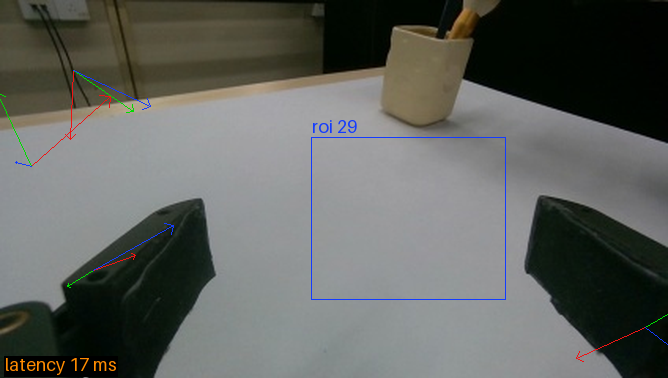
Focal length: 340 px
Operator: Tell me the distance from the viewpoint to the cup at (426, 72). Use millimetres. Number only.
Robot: 404
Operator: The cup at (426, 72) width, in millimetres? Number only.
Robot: 94
